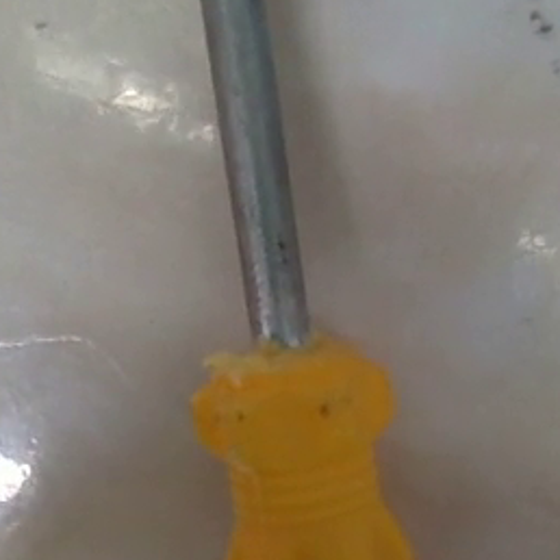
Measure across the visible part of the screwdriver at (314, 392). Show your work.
Actual size ≈ 1.7 cm
Endpoints: (193, 408), (387, 383)
Size in pixels = sqrt((387 - 193)^2 + (408 - 383)^2) = 196 px
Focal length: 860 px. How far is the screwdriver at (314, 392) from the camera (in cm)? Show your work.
Distance = focal length * actual size / size in pixels = 860 * 1.7 / 196 = 7.5 cm
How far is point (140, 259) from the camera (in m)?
0.081
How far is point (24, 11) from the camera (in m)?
0.075
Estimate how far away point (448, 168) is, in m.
0.079
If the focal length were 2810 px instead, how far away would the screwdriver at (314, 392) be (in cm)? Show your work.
Distance = focal length * actual size / size in pixels = 2810 * 1.7 / 196 = 24.4 cm
